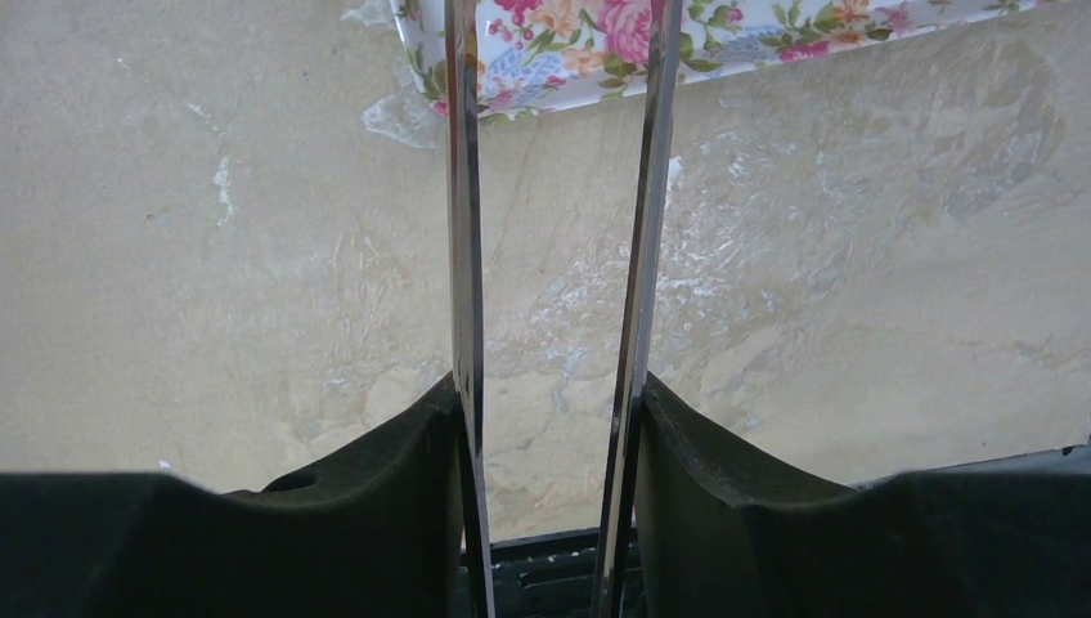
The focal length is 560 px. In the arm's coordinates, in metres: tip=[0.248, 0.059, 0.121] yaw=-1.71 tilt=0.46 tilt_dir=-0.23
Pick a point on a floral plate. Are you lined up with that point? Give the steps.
Floral plate: pixel (562, 48)
Spot straight below the gripper: (541, 244)
Offset right in the picture ≈ 0.009 m
Offset up in the picture ≈ 0.080 m
Picture right, in the arm's axes = (cos(yaw), sin(yaw)) = (cos(-1.71), sin(-1.71)) = (-0.139, -0.990)
Picture up, in the arm's axes = (-sin(yaw), cos(yaw)) = (0.990, -0.139)
Move = offset right × picture right + offset up × picture up = 0.009 × (-0.139, -0.990) + 0.080 × (0.990, -0.139) = (0.078, -0.020) m
Target = tip + move = (0.248, 0.059) + (0.078, -0.020) = (0.326, 0.039) m
Distance to move = √(0.078² + (-0.020)²) = 0.081 m
Lined up (within 0.02 m)? 0.081 ≥ 0.02, so no
